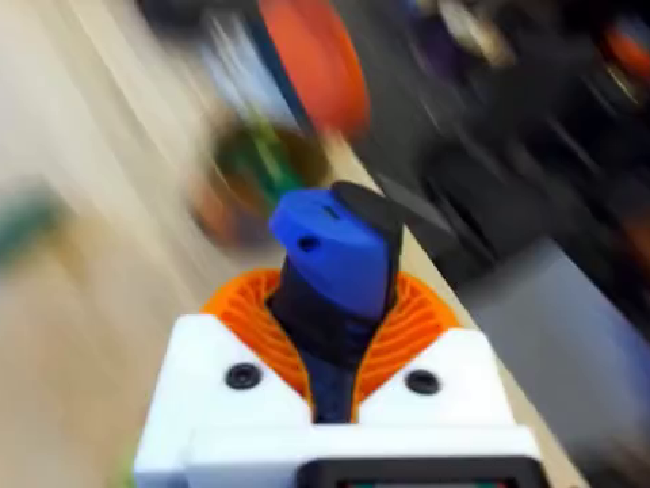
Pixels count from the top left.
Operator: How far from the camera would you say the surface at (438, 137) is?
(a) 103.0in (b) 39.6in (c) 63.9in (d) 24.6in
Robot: c
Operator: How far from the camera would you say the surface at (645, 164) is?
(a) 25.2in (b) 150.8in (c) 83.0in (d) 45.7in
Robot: c
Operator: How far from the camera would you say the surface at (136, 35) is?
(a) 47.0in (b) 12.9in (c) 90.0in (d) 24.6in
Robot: d
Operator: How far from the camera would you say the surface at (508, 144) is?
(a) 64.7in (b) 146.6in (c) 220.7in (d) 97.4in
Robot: a
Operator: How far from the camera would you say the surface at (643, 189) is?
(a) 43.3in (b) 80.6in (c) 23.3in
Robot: b
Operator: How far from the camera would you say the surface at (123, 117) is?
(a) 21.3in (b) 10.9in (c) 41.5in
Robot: a
